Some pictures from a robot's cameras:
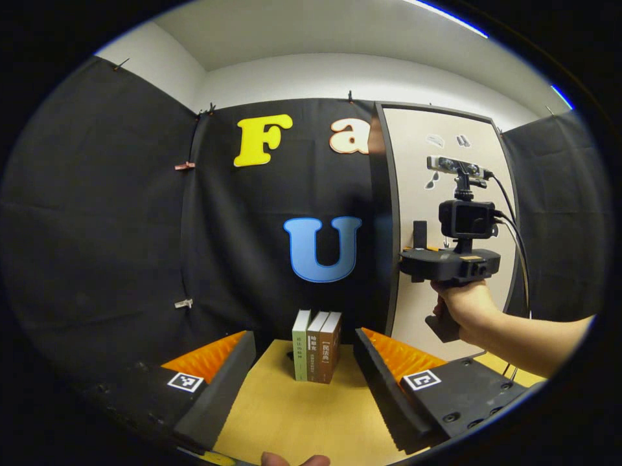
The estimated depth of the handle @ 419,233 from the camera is 40 cm.
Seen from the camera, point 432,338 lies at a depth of 41 cm.
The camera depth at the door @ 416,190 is 41 cm.
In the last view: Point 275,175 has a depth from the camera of 86 cm.
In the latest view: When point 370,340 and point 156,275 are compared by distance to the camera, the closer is point 370,340.
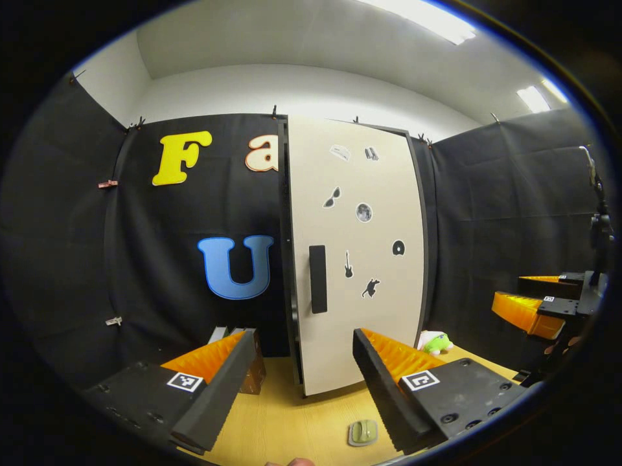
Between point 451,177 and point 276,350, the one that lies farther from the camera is point 451,177.
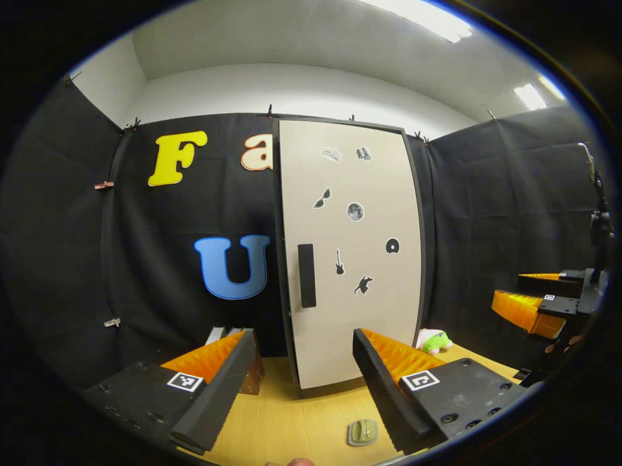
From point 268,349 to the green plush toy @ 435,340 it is 75 cm.
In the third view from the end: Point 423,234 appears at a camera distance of 39 cm.
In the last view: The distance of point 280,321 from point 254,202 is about 61 cm.
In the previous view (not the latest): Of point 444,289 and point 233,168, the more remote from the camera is point 444,289.
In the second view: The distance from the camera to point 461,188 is 106 cm.
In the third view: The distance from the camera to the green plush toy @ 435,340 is 64 cm.
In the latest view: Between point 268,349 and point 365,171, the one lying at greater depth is point 268,349.
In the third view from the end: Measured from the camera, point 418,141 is 41 cm away.
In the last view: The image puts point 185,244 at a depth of 76 cm.
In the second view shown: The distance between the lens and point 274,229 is 88 cm.
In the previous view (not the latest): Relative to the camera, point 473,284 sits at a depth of 103 cm.
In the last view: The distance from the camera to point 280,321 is 85 cm.
